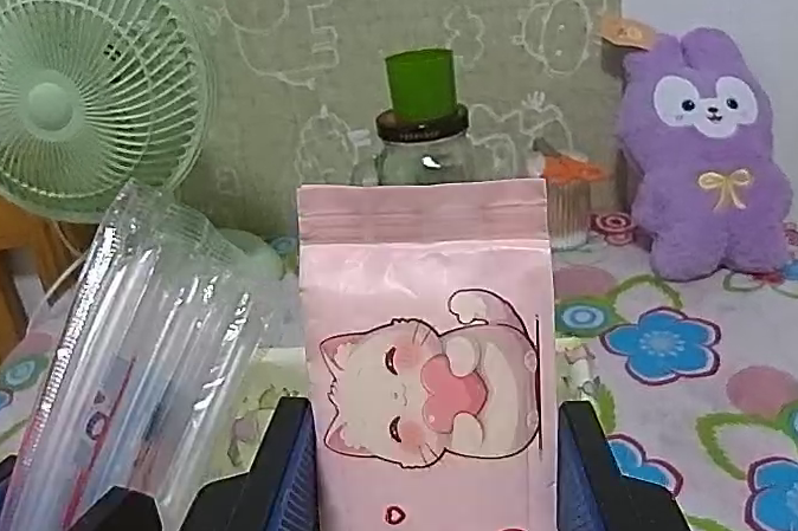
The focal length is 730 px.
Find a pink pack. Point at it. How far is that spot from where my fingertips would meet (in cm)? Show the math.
Where the fingertips would meet: pixel (440, 437), depth ≈ 12.9 cm
Pink pack: pixel (423, 283), depth ≈ 11.0 cm
Forward = object depth - fingertip depth = 11.0 - 12.9 = -1.9 cm
Right of the fingertips ≈ -0.3 cm
Down from the fingertips ≈ -2.9 cm
Straight-line distance = √(forward² + right² + down²) = √((-1.9)² + (-0.3)² + (-2.9)²) = 3.5 cm
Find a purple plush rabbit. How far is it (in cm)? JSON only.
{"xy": [712, 202], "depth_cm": 54.3}
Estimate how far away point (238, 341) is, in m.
0.147
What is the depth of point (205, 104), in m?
0.487
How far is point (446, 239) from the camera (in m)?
0.110
